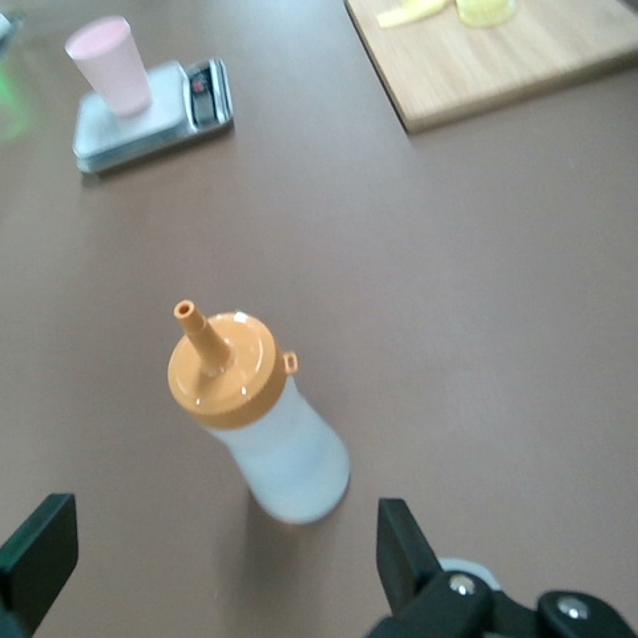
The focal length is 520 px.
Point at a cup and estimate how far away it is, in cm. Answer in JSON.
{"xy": [110, 64], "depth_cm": 56.6}
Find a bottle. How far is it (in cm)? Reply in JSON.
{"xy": [263, 425], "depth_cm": 23.8}
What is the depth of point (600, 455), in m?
0.308
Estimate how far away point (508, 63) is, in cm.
51.2
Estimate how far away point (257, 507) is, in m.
0.350
